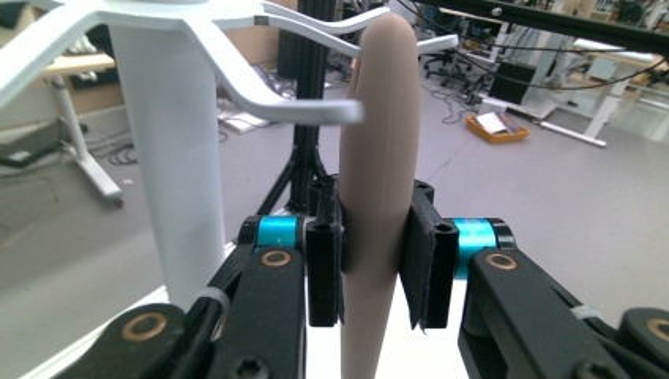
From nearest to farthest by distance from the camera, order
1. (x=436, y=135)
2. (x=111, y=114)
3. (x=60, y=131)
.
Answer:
(x=60, y=131), (x=111, y=114), (x=436, y=135)

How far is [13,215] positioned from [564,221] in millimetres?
2634

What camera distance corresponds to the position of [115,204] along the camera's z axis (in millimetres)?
1530

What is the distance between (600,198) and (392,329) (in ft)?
7.52

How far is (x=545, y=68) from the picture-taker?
3249mm

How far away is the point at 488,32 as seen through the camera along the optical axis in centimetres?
403.2

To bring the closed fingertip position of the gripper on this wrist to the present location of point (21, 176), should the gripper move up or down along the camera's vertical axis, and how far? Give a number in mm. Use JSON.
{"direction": "up", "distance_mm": 71}

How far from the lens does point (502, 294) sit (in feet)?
0.20

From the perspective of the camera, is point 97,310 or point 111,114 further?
point 111,114

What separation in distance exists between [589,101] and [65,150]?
475.8 cm

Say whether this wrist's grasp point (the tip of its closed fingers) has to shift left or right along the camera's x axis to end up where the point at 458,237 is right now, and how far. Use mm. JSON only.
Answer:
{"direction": "right", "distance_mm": 19}

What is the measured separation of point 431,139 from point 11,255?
2366 mm

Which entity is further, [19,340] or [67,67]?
[67,67]

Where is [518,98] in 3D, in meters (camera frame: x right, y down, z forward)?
(1.729, -0.856, 3.210)

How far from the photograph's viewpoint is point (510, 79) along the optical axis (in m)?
3.02

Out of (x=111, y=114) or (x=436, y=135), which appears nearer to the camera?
(x=111, y=114)

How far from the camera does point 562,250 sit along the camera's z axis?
1.68 m

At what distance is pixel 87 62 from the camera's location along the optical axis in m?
1.16

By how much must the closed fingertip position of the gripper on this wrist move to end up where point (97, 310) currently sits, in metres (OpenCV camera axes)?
(-0.787, 0.388, 0.998)

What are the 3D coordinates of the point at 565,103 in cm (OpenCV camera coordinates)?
(251.1, -93.6, 369.6)

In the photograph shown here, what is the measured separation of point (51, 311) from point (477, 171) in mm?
2214

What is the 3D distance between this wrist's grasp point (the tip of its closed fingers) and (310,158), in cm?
130.5

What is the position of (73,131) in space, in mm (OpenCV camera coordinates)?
(-1220, -269, 1585)

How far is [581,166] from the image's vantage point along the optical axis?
2.48m

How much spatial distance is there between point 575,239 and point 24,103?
2.67 metres

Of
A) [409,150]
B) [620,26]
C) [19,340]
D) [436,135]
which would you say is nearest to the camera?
[409,150]

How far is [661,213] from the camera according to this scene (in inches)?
81.45
